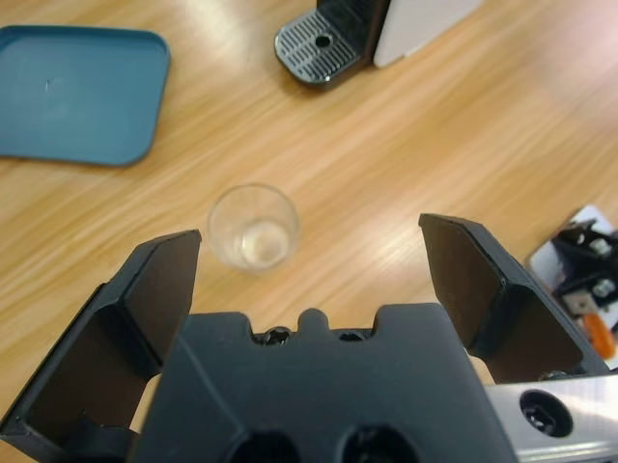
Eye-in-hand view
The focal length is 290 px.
Is pixel (439, 38) in front of pixel (287, 213), as seen from the camera?

no

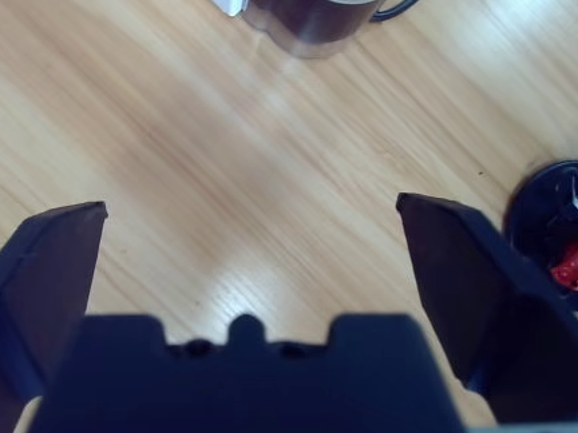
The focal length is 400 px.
Is pixel (562, 170) in front of pixel (206, 150), as seen from the camera?

no

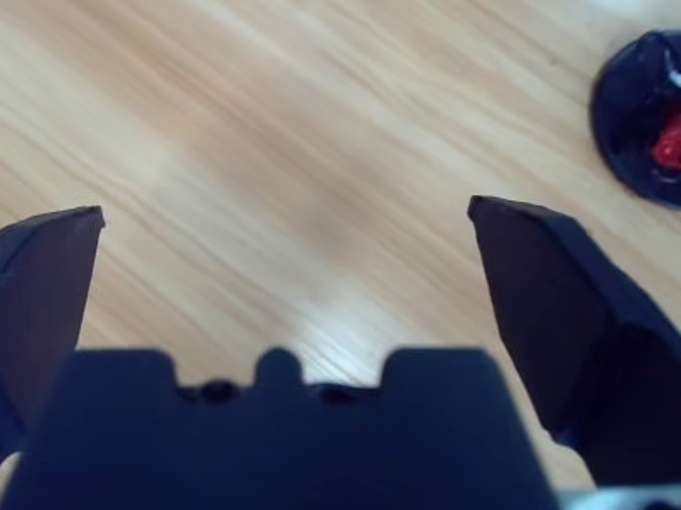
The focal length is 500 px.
Is pixel (599, 465) in front of pixel (182, 345), as seen from the camera?

yes

